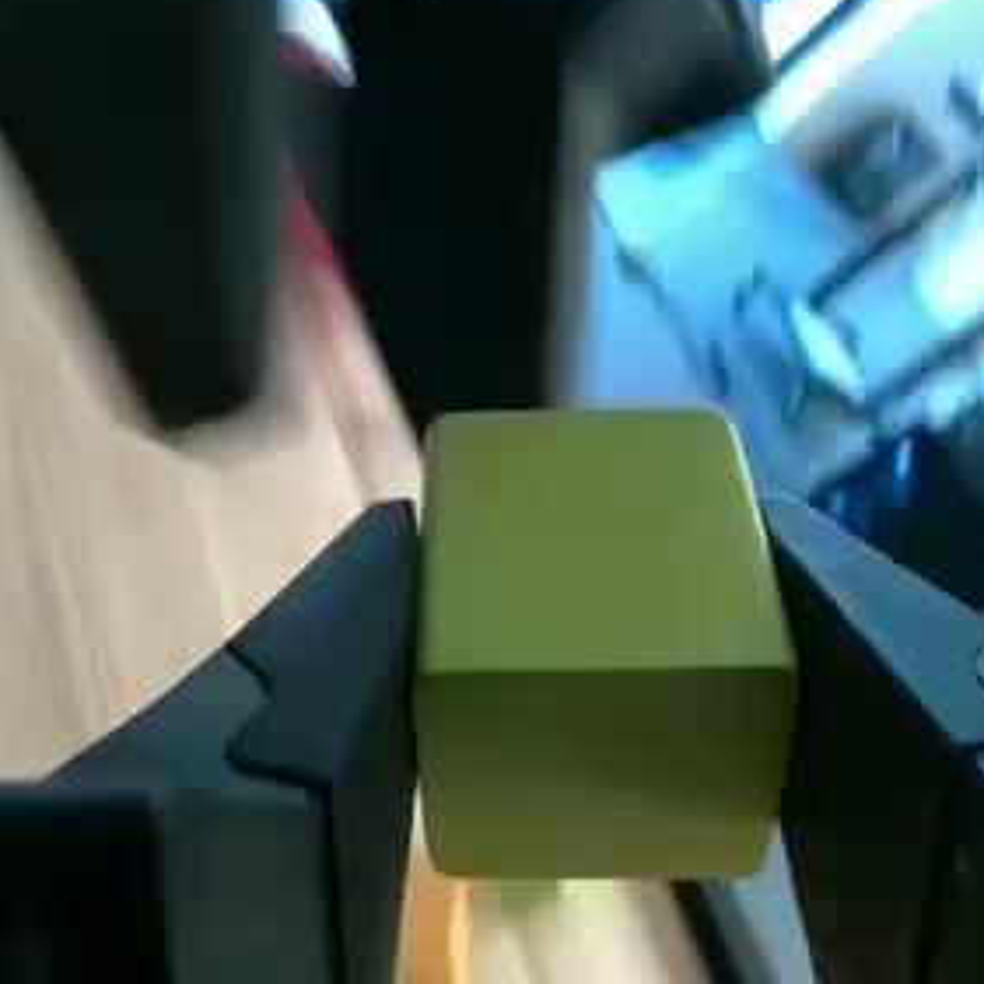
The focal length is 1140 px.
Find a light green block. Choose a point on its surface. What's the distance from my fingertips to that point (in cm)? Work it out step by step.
Where the fingertips would meet: pixel (575, 550), depth ≈ 10.9 cm
Light green block: pixel (600, 632), depth ≈ 8.5 cm
Forward = object depth - fingertip depth = 8.5 - 10.9 = -2.4 cm
Right of the fingertips ≈ 0.0 cm
Down from the fingertips ≈ 0.2 cm
Straight-line distance = sqrt(forward^2 + right^2 + down^2) = sqrt((-2.4)^2 + 0.0^2 + 0.2^2) = 2.4 cm
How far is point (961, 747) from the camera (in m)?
0.061
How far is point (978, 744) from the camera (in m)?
0.061
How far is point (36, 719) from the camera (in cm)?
33.5
